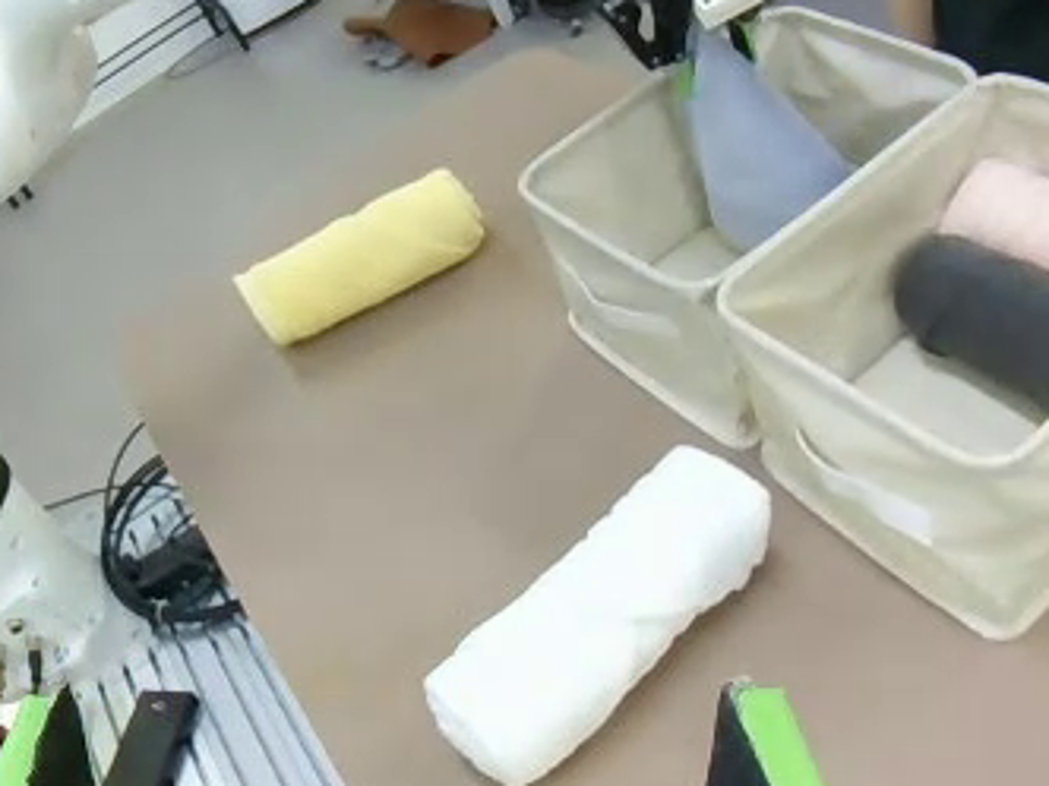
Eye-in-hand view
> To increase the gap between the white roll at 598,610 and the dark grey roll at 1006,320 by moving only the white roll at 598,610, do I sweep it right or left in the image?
left
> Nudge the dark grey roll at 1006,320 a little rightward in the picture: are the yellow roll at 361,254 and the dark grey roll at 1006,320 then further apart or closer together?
further apart
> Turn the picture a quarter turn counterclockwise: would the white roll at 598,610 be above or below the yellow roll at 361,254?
above
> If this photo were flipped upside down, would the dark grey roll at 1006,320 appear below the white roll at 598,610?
yes
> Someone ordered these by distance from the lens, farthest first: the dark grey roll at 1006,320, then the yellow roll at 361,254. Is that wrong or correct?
wrong
